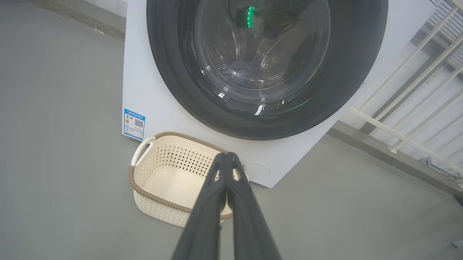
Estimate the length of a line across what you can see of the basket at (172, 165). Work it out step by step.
True size: about 23.1 cm
Edge pixels: (146, 214), (188, 136)
Size in pixels = sqrt((188 - 146)^2 + (214 - 136)^2) = 89 px
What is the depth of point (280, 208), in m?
0.63
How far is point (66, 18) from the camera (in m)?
0.93
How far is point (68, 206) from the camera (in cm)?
39.8
